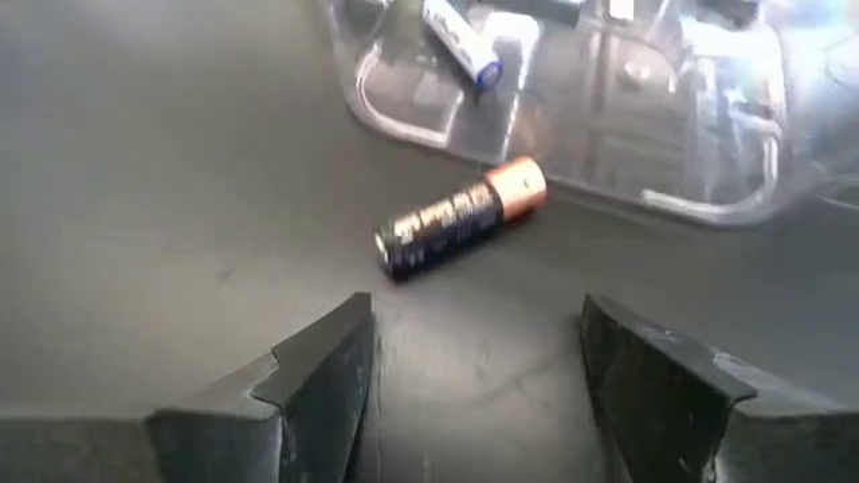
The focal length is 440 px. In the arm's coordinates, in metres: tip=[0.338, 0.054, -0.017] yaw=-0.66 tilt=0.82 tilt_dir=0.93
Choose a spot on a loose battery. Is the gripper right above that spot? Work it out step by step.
Loose battery: at (461, 219)
Going straight down, the gripper lands at: (471, 320)
Offset right in the image ≈ -0.003 m
Offset up in the image ≈ 0.025 m
Image right, in the arm's axes = (cos(yaw), sin(yaw)) = (cos(-0.66), sin(-0.66)) = (0.790, -0.613)
Image up, in the arm's axes = (-sin(yaw), cos(yaw)) = (0.613, 0.790)
Move = offset right × image right + offset up × image up = -0.003 × (0.790, -0.613) + 0.025 × (0.613, 0.790) = (0.013, 0.022) m
Goal = tip + move = (0.338, 0.054) + (0.013, 0.022) = (0.351, 0.076) m
Length of the move = √(0.013² + 0.022²) = 0.026 m
Lined up (within 0.02 m)? 0.026 ≥ 0.02, so no
